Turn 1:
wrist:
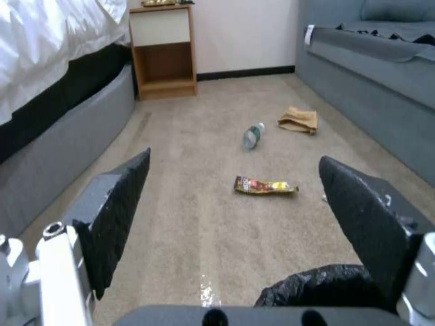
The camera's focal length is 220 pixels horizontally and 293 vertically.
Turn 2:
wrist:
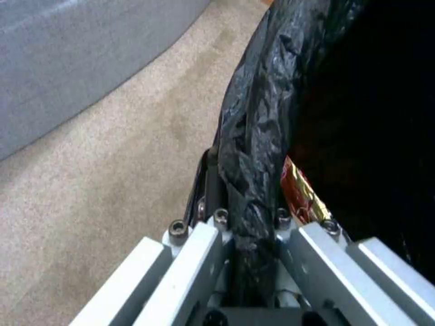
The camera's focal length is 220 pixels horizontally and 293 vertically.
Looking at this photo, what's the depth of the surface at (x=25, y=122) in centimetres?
40.5 cm
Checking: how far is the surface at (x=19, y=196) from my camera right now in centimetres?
39.7 cm
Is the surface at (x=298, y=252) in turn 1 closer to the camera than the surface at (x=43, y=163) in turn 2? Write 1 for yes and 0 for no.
0
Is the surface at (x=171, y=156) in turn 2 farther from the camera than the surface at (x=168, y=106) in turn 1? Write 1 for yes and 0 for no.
0
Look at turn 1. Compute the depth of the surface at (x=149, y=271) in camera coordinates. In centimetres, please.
56.1 cm
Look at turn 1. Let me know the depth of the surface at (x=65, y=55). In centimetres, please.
73.0 cm
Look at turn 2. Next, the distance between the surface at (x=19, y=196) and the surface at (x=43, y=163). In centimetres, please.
5.9 cm
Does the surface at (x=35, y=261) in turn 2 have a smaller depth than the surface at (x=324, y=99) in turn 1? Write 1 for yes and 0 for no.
1
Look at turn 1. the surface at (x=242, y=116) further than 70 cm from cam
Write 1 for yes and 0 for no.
1
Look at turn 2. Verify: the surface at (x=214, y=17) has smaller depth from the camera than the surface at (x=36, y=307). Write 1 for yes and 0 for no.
0
